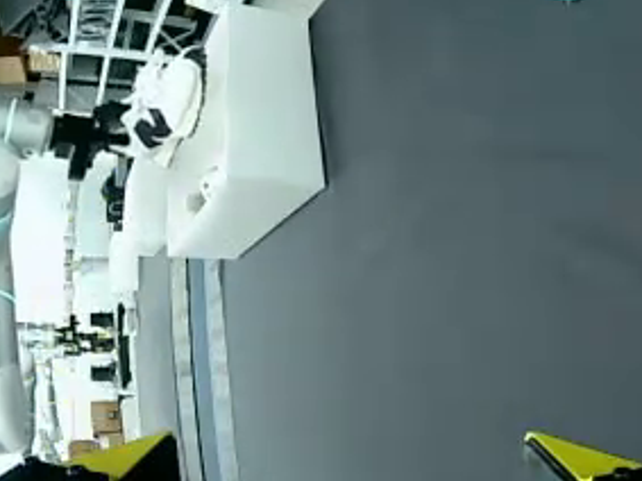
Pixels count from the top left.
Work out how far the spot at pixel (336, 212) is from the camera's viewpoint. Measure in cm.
about 61.6 centimetres
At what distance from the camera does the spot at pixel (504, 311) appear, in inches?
about 14.5 inches
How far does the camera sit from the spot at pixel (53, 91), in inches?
about 174.8 inches
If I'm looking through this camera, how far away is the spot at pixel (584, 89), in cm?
about 30.7 centimetres
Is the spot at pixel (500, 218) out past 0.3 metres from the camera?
yep
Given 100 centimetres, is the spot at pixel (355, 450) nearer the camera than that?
yep
